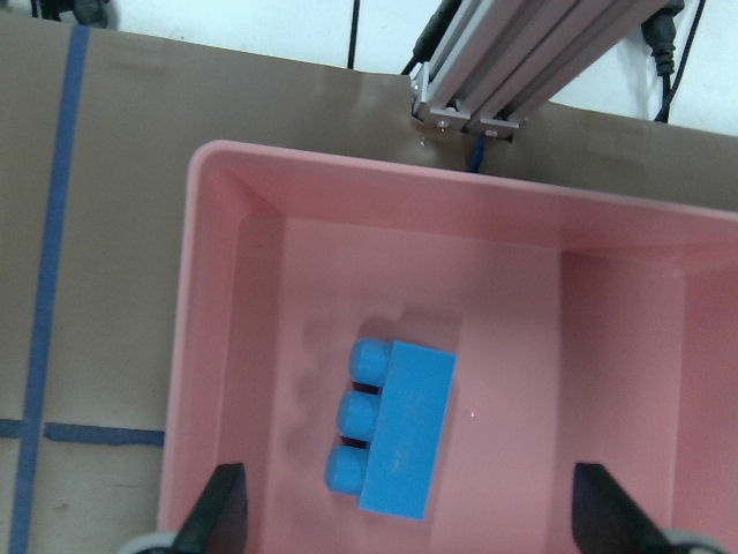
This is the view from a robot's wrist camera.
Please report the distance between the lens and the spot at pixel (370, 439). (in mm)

Looks like 298 millimetres.

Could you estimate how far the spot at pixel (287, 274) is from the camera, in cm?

I'd say 32.7 centimetres.

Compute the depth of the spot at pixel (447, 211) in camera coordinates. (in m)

Roughly 0.292 metres from the viewpoint.

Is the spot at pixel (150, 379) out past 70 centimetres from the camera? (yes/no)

No.

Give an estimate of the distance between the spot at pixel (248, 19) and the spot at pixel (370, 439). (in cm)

They're about 31.6 centimetres apart.

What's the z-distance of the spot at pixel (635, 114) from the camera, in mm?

Looks like 450 millimetres.

